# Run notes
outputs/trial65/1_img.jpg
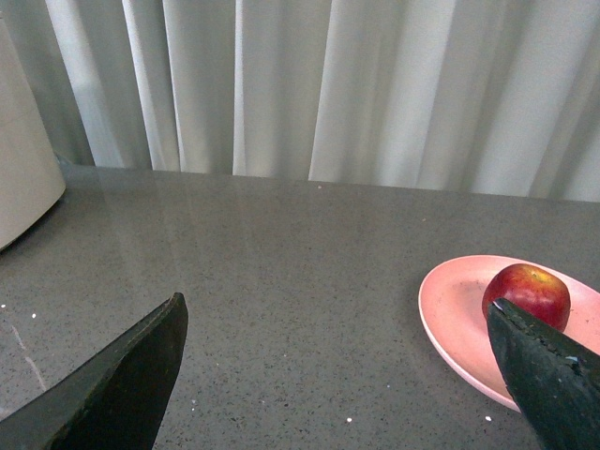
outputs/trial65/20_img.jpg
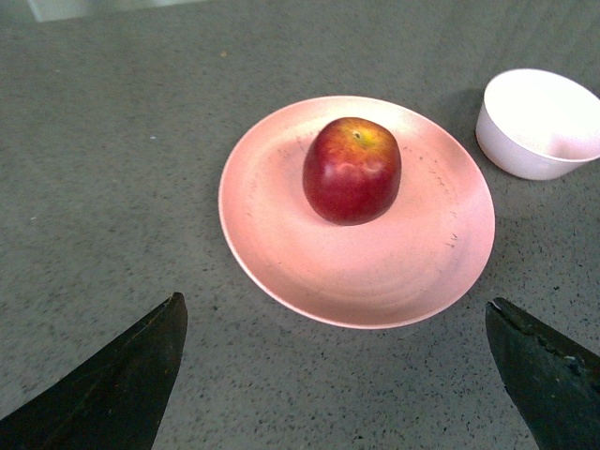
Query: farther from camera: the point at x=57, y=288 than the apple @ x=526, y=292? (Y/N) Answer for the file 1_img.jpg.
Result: Y
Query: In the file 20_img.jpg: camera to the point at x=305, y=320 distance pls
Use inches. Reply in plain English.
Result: Roughly 11.1 inches.
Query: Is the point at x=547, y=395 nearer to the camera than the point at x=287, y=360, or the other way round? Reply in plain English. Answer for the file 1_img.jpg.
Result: The closer one is the point at x=547, y=395.
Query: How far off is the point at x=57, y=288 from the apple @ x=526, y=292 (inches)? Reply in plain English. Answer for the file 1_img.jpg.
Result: It's about 21.3 inches.
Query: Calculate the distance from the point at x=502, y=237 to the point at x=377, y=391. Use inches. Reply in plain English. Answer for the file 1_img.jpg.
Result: Straight line: 14.1 inches.
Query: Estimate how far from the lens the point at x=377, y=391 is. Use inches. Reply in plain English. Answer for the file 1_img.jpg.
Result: About 13.6 inches from the camera.
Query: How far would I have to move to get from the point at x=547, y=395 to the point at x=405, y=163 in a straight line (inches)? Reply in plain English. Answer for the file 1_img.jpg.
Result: Just about 25.8 inches.
